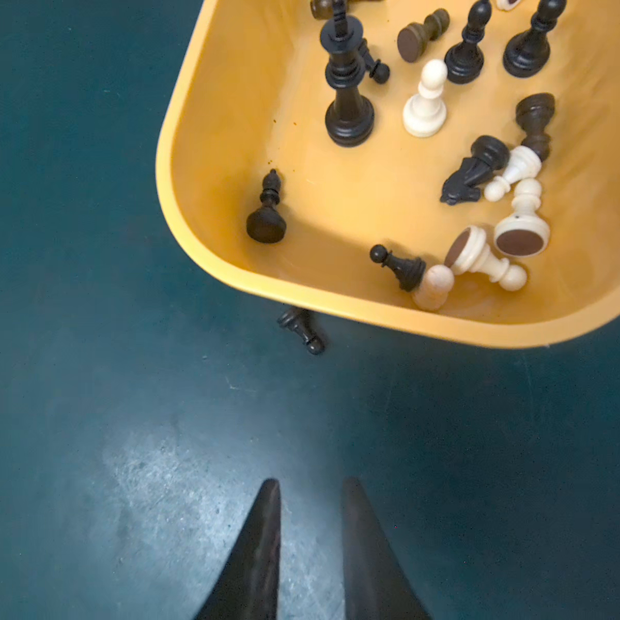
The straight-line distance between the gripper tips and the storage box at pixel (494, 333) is 7.0 centimeters.
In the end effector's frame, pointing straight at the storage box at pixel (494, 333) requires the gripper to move up.
